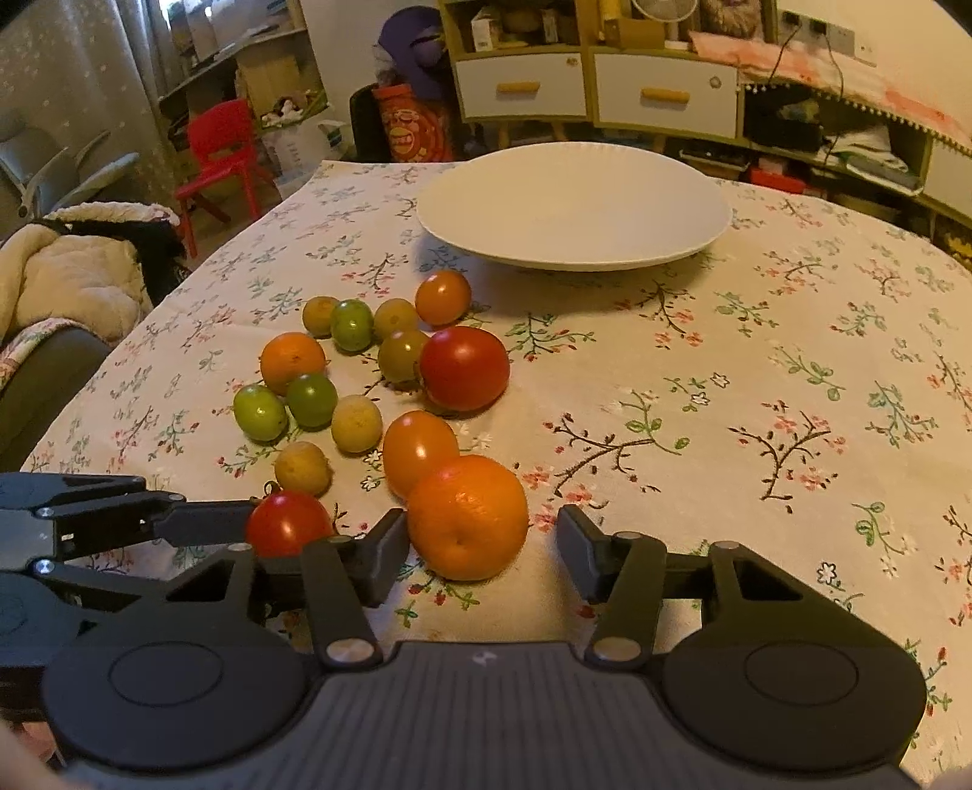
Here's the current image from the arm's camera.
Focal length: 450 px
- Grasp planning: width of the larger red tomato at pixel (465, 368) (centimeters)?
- 4.0 cm
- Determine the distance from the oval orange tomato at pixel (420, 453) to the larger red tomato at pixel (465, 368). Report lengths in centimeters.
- 4.4 cm
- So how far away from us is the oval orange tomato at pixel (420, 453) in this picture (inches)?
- 6.7 in
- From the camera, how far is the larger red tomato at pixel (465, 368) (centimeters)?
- 19.2 cm
